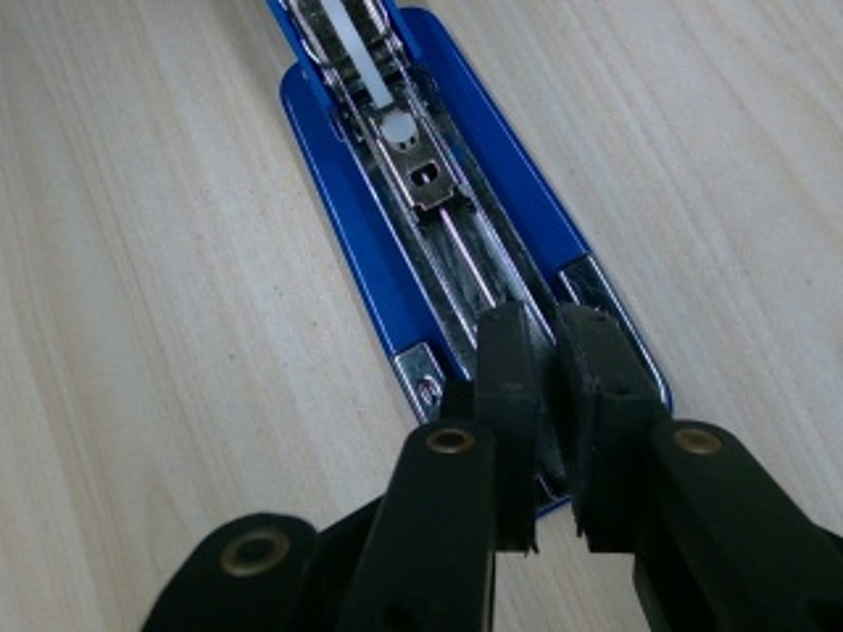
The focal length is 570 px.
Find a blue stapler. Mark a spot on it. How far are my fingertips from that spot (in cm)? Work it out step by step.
Where the fingertips would meet: pixel (537, 349), depth ≈ 11.2 cm
Blue stapler: pixel (459, 238), depth ≈ 12.7 cm
Forward = object depth − fingertip depth = 12.7 − 11.2 = 1.5 cm
Right of the fingertips ≈ -1.6 cm
Down from the fingertips ≈ -2.4 cm
Total distance = √(forward² + right² + down²) = √(1.5² + (-1.6)² + (-2.4)²) = 3.3 cm
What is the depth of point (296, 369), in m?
0.15
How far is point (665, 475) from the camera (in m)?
0.07
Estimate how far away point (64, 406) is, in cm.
15.4
